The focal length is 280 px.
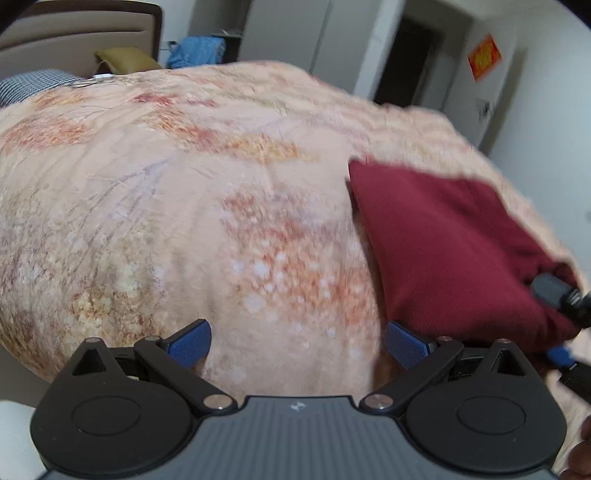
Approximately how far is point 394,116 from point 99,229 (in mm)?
1222

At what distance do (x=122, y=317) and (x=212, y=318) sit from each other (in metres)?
0.059

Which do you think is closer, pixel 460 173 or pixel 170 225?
pixel 170 225

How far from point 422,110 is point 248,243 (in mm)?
1644

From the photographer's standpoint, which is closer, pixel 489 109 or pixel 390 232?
pixel 390 232

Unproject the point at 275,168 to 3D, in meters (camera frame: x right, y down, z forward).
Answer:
(-0.025, -0.094, 0.284)

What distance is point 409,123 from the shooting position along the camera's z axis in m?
1.001

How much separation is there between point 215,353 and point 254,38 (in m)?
3.025

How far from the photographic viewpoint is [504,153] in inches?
70.68

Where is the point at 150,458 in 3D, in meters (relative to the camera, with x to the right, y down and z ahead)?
(-0.030, 0.041, 0.038)

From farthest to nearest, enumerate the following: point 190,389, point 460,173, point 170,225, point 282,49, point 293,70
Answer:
point 282,49, point 293,70, point 460,173, point 170,225, point 190,389

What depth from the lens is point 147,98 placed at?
0.459 m

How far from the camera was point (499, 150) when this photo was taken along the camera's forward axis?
6.092 feet

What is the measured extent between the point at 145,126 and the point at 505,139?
105.59 inches

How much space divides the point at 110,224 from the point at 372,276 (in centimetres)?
20.1

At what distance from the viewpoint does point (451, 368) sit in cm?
7.8

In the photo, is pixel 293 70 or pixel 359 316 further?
pixel 293 70

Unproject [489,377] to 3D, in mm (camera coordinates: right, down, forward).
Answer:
(56, 35, 60)

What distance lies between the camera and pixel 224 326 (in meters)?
0.142

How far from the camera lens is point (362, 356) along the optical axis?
0.149 metres

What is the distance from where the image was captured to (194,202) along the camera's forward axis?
7.95 inches

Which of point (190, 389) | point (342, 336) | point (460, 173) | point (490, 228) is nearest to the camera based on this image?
point (190, 389)

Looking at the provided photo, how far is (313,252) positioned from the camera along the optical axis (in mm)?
199
